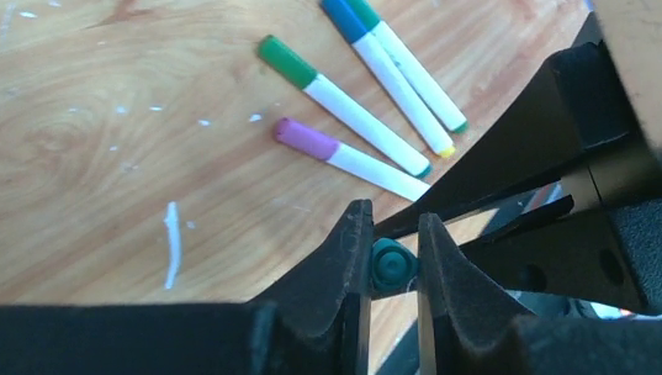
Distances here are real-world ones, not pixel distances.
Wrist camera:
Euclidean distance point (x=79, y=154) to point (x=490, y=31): 32 cm
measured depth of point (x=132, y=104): 22 cm
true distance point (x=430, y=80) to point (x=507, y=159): 21 cm
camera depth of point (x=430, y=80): 33 cm
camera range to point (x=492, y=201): 14 cm
